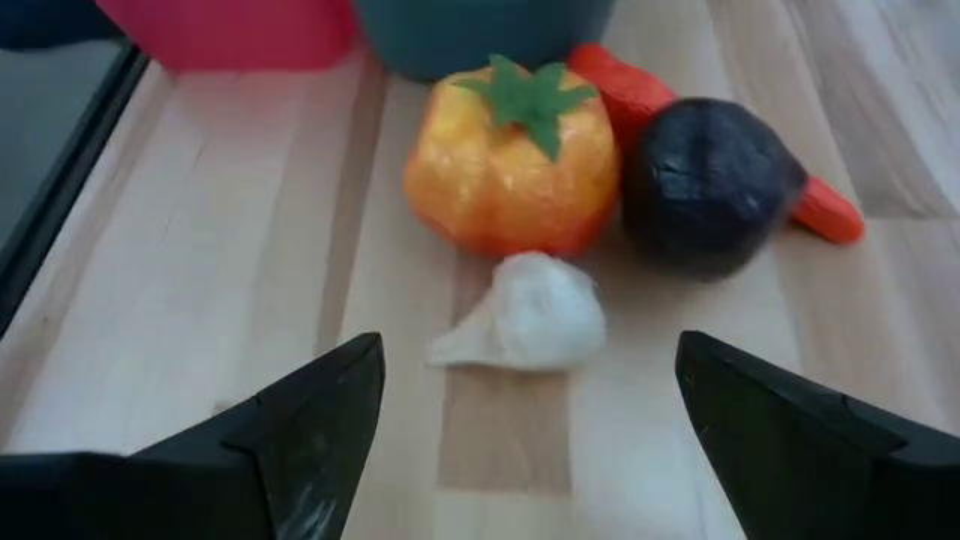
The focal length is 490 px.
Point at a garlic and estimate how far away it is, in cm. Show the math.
Location: (524, 314)
Edge pixels: (516, 369), (521, 255)
Apparent size = sqrt((521 - 516)**2 + (369 - 255)**2) = 114 px
Real size ~ 3.8 cm
Distance from the camera = focal length * real size / apparent size = 490 * 3.8 / 114 = 16.3 cm
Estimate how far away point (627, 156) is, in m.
0.17
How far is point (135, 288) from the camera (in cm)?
20.8
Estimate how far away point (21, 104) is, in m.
0.26
